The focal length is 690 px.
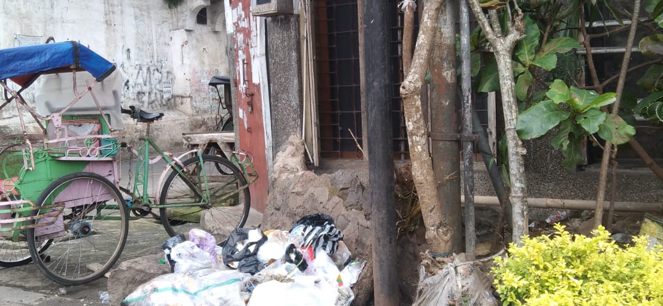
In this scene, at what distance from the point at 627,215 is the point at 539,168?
2.46 feet

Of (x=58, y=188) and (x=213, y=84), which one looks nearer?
(x=58, y=188)

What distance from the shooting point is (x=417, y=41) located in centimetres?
399

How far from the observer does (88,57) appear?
5.55 m

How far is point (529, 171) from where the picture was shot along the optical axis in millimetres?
5580

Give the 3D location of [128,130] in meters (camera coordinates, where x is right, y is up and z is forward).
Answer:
(-4.54, 0.51, 15.22)

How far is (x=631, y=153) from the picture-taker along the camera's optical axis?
219 inches

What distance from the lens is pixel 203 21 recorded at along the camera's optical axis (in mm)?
16683

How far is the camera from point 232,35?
7778mm

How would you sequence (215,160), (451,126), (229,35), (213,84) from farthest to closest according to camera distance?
(213,84) → (229,35) → (215,160) → (451,126)

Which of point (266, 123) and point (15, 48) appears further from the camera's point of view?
point (266, 123)

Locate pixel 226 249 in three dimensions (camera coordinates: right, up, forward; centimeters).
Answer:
(-76, -70, 496)

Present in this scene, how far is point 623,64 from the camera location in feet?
13.5

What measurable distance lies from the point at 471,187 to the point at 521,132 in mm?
589

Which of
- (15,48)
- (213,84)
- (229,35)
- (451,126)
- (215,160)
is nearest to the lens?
(451,126)

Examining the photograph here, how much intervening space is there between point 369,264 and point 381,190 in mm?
718

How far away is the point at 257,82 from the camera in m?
7.08

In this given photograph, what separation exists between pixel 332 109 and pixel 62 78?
2.59 m

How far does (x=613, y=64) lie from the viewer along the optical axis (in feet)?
18.0

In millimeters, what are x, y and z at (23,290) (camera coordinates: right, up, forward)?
(-2409, -1072, 5273)

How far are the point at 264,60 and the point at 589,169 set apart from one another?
126 inches

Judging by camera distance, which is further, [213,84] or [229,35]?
[213,84]

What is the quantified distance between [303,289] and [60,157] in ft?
7.43
